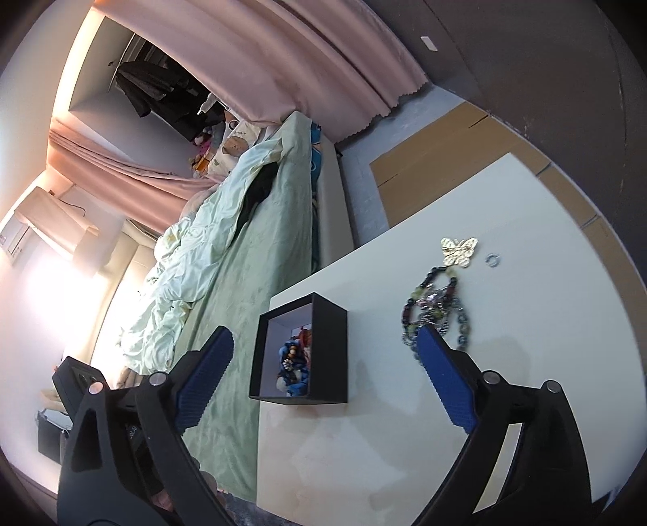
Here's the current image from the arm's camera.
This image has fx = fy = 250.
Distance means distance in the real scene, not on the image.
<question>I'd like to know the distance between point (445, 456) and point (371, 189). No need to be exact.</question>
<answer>I'd say 1171 mm.</answer>
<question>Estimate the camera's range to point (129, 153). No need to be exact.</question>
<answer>Roughly 1537 mm.</answer>
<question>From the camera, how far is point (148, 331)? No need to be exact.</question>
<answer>Somewhere near 974 mm.</answer>
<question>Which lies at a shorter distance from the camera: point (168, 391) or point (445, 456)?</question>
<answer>Point (168, 391) is nearer the lens.</answer>
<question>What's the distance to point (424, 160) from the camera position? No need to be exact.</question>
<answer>1002 mm.</answer>
